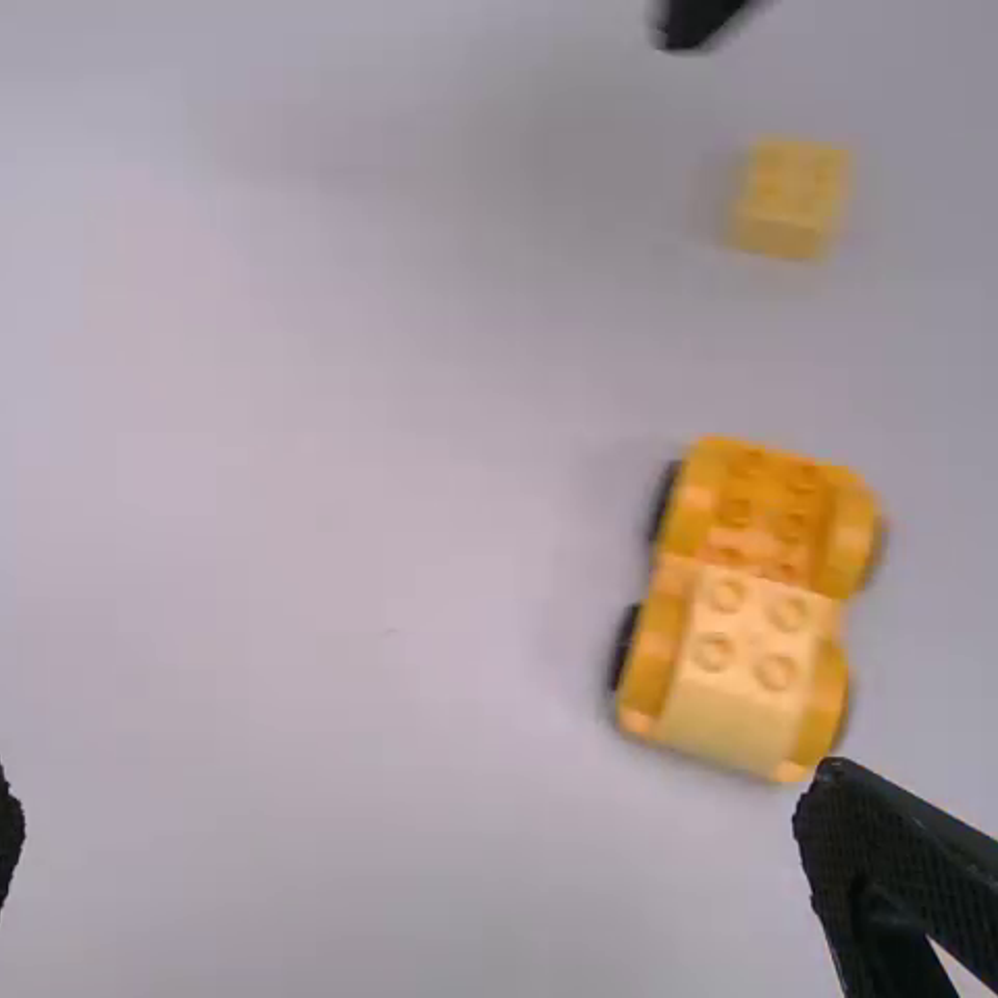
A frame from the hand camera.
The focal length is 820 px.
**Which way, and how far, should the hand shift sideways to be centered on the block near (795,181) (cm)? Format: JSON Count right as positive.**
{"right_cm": 13.7}

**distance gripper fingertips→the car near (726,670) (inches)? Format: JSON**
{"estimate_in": 5.5}

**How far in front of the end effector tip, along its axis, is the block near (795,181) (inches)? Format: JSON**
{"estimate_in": 9.1}

